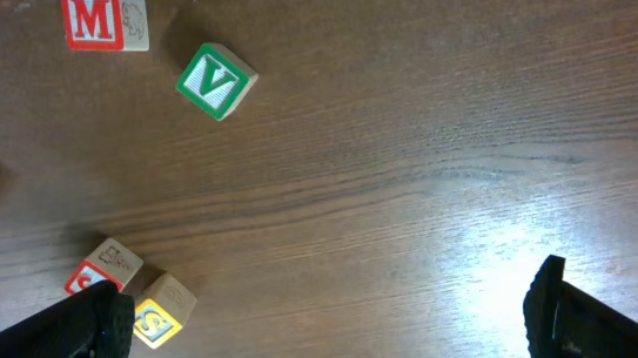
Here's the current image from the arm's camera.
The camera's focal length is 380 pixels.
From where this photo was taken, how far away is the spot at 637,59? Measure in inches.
The spot at 637,59 sits about 8.8 in away.
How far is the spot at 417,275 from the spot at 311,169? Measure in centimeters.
Around 10.7 cm, point to point.
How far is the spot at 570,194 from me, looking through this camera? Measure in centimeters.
Somewhere near 25.1 cm.
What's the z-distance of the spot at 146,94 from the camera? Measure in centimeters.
The camera is 23.2 cm from the spot at 146,94.
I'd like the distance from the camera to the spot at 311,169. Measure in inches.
Somewhere near 9.7 in.
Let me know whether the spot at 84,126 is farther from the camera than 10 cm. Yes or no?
yes
